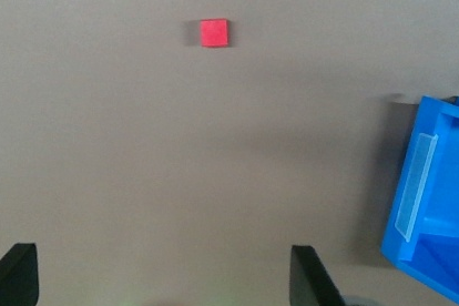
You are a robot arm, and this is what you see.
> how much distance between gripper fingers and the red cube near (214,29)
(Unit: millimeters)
Close to 440 millimeters.
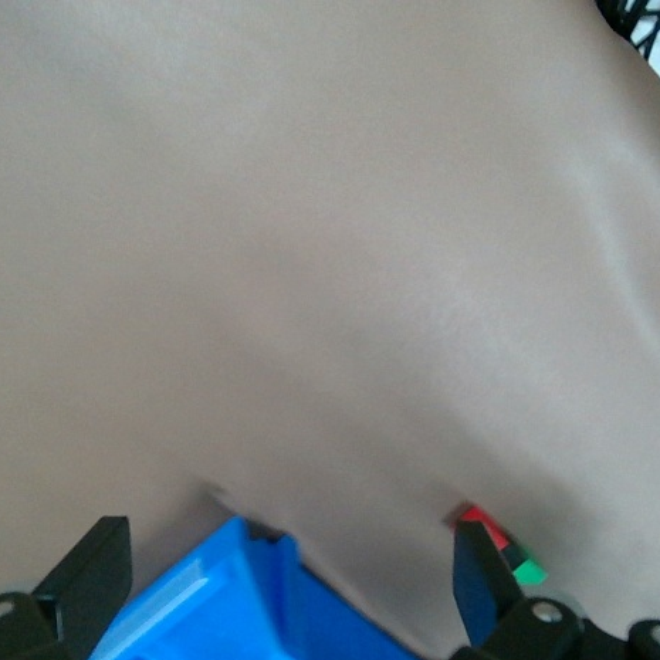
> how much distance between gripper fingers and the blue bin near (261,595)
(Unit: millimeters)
Close to 303 millimeters.
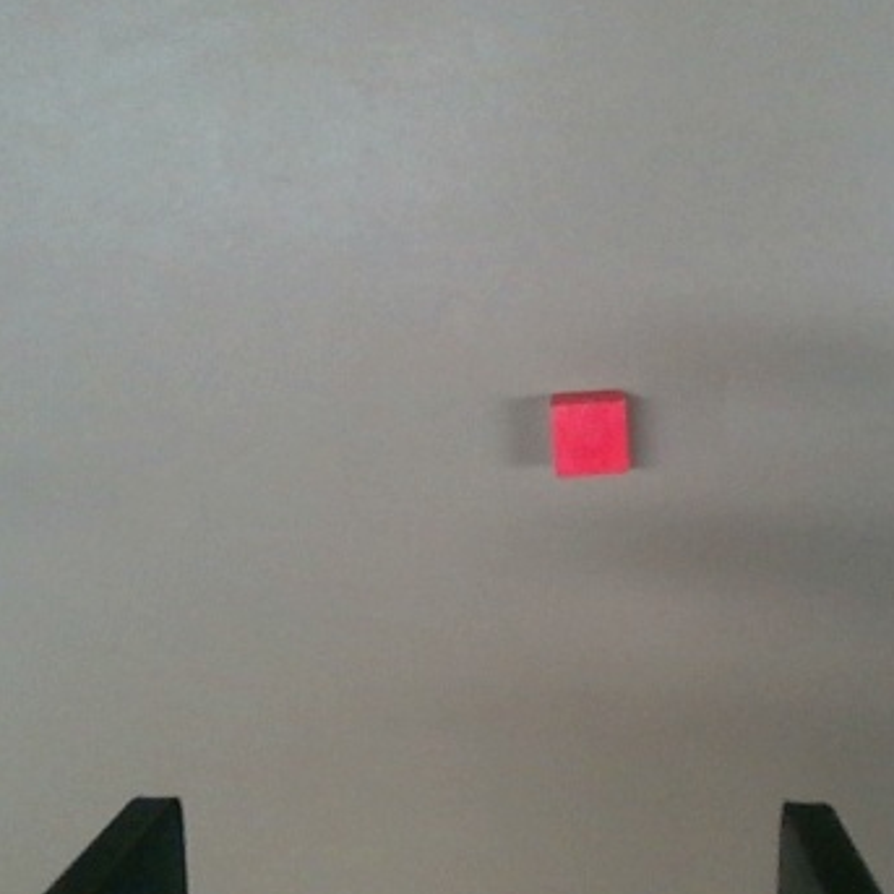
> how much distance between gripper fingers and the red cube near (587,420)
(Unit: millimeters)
Close to 316 millimeters.
